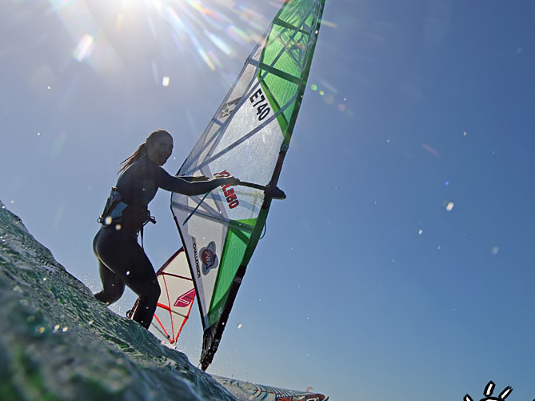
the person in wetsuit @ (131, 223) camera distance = 455.8 cm
